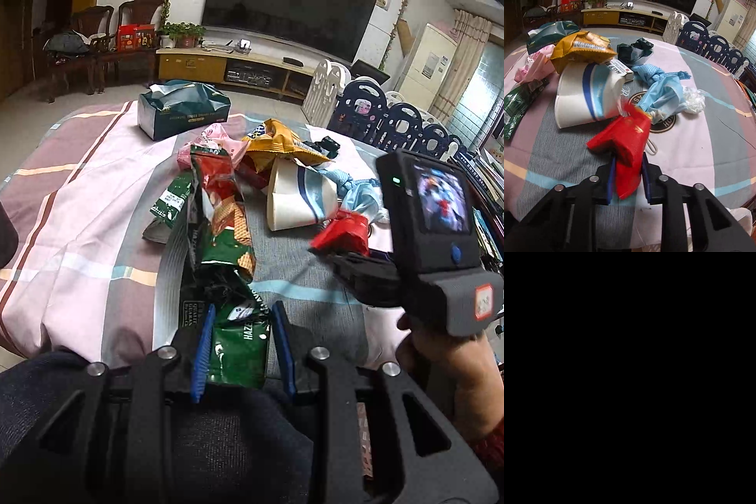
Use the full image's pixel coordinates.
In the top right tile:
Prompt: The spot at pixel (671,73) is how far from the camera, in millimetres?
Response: Depth: 189 mm.

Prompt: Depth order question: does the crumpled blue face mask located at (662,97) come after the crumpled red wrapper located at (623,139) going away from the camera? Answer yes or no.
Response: yes

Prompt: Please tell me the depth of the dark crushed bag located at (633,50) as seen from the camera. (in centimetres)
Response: Estimated at 19.6 cm.

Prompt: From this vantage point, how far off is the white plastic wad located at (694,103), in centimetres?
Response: Approximately 17.8 cm.

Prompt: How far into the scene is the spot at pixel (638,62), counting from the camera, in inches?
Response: I'd say 8.8 in.

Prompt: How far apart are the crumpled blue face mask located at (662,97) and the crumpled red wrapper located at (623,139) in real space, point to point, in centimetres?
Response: Close to 9.6 cm.

